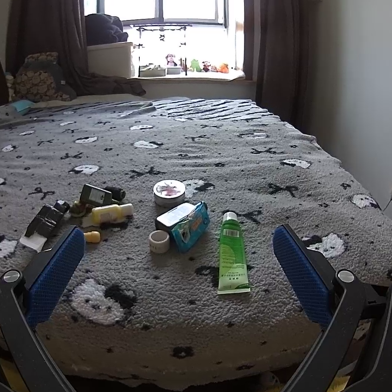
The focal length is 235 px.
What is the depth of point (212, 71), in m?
2.411
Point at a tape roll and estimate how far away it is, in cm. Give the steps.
Position in the image: (158, 240)
Endpoints: (159, 229), (159, 254)
Size in the image = 254 − 229 = 25 px
Real size ≈ 4.1 cm
Distance = focal length × real size / size in the image = 235 × 4.1 / 25 = 38.5 cm
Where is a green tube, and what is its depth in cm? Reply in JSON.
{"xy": [230, 253], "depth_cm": 34.2}
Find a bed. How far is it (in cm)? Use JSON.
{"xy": [215, 149], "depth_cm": 74.0}
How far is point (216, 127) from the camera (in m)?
0.919
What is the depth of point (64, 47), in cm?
155.8
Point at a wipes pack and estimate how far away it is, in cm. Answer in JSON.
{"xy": [189, 226], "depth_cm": 37.3}
